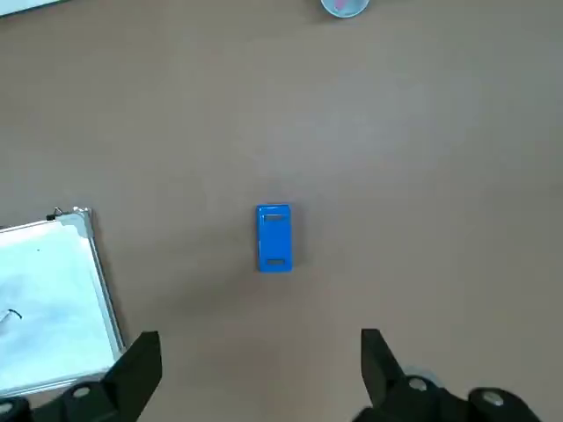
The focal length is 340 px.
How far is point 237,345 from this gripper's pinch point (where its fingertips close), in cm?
48.2

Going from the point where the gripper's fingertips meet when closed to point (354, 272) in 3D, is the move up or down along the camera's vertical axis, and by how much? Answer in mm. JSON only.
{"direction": "down", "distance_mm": 47}

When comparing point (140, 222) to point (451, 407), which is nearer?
point (451, 407)

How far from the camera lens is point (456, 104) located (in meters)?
0.547

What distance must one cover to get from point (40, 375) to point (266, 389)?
0.402m

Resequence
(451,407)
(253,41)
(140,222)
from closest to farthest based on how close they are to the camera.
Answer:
1. (451,407)
2. (253,41)
3. (140,222)

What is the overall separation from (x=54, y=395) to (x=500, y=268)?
32.10 inches

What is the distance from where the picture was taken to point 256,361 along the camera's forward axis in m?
0.600

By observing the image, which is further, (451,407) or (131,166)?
(131,166)

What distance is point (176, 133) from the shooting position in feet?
1.837

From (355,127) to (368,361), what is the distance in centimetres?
47.7

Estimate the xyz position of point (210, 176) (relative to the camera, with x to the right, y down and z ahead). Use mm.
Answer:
(-120, -60, 567)

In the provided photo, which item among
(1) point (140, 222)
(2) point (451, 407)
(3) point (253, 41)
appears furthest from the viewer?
(1) point (140, 222)

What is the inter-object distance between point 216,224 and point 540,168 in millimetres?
544

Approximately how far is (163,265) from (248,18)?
1.411ft

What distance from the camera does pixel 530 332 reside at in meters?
0.586

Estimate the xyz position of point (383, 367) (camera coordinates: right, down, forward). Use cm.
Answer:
(3.2, 5.0, 10.8)

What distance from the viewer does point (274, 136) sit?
0.558 meters

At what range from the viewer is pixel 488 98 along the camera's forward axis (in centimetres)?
54.5

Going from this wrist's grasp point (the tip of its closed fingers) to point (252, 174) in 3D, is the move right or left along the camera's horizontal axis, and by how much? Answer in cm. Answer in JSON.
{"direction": "left", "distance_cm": 4.1}

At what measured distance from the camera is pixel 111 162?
0.567 meters

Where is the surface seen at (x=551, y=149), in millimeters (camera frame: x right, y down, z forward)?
(439, -104, 552)

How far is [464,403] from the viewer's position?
0.096 meters

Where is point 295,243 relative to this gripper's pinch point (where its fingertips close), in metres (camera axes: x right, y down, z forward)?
(0.030, -0.003, 0.421)

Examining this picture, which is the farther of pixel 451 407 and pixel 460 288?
pixel 460 288

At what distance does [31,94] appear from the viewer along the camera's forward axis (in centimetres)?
55.8

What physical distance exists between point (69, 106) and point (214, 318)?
0.430m
